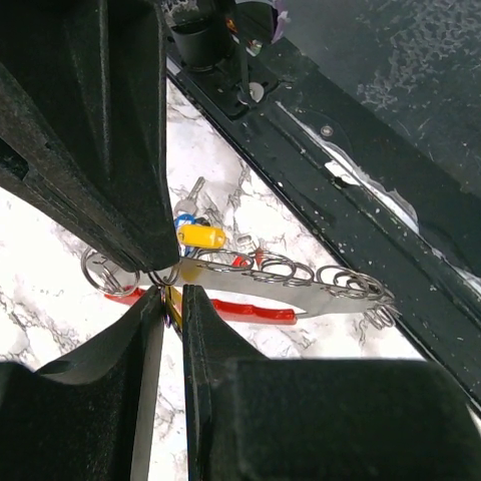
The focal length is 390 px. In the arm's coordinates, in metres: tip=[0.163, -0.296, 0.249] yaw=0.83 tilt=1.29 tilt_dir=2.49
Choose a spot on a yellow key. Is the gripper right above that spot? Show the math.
Yellow key: pixel (194, 235)
Going straight down, the gripper lands at: (174, 294)
Gap right in the image ~ -0.053 m, ignoring height (the point only appears right of the landing spot because of the viewpoint)
Gap up in the image ~ 0.123 m
Image right, in the arm's axes = (cos(yaw), sin(yaw)) = (cos(0.83), sin(0.83)) = (0.675, 0.738)
Image up, in the arm's axes = (-sin(yaw), cos(yaw)) = (-0.738, 0.675)
Move = gap right * image right + gap up * image up = -0.053 * (0.675, 0.738) + 0.123 * (-0.738, 0.675) = (-0.127, 0.044) m
Goal = tip + move = (0.163, -0.296) + (-0.127, 0.044) = (0.036, -0.252) m
Length of the move = sqrt((-0.127)**2 + 0.044**2) = 0.134 m
Lined up (within 0.02 m)? 0.134 >= 0.02, so no
